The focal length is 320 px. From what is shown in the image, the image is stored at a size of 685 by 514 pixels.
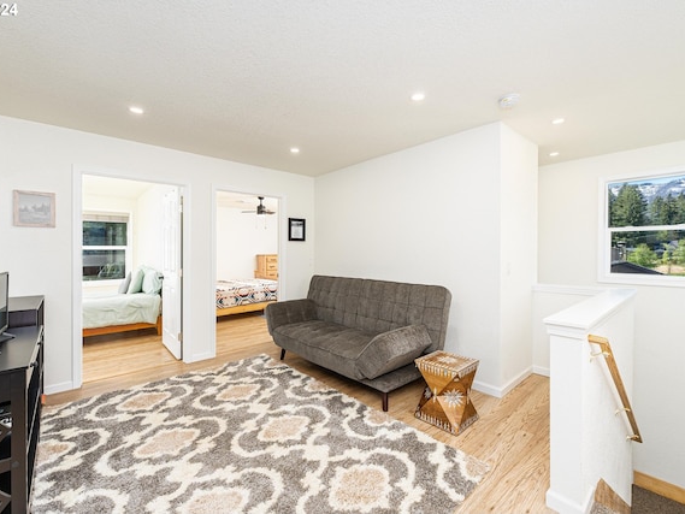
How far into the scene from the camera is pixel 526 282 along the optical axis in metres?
3.36

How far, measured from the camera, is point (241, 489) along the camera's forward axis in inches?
70.2

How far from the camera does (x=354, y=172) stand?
4373 millimetres

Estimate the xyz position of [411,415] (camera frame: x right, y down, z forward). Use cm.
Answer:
(55, 127, 258)

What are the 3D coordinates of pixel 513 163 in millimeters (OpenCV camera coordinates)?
(1625, -889, 3040)

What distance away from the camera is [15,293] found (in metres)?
2.90

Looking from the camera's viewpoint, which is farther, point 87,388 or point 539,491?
point 87,388

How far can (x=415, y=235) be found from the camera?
3.57 meters

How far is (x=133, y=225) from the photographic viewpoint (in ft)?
23.1

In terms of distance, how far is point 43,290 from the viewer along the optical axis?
3022 millimetres

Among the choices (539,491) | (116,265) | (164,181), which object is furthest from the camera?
(116,265)

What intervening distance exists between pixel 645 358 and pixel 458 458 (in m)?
2.87

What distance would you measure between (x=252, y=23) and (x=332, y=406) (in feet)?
8.78

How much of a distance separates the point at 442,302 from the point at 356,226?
1707 millimetres

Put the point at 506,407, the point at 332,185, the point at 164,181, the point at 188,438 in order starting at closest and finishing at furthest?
the point at 188,438
the point at 506,407
the point at 164,181
the point at 332,185

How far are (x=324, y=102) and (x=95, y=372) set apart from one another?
12.0ft

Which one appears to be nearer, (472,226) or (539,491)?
(539,491)

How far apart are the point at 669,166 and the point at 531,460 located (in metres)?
3.46

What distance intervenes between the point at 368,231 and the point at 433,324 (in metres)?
1.57

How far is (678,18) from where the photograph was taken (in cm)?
157

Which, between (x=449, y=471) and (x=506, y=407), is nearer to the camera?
(x=449, y=471)

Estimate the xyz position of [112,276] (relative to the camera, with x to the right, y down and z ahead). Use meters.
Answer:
(-4.81, 0.41, 6.86)

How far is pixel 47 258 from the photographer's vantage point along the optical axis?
304cm
